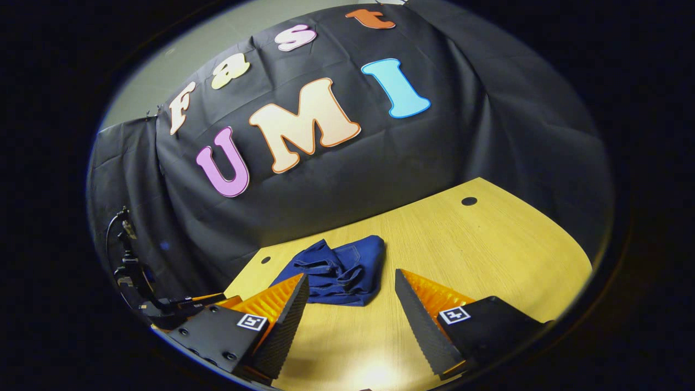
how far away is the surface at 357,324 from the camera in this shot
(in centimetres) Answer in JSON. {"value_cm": 28}
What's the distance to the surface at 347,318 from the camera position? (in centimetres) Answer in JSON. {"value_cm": 31}
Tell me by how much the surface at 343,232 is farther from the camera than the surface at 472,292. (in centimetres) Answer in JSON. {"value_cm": 48}
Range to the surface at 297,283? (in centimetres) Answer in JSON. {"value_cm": 13}
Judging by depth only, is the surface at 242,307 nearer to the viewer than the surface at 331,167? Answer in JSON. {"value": true}
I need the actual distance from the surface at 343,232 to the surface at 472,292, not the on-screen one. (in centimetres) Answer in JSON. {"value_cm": 56}
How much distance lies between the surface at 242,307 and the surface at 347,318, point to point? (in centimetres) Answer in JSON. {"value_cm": 33}
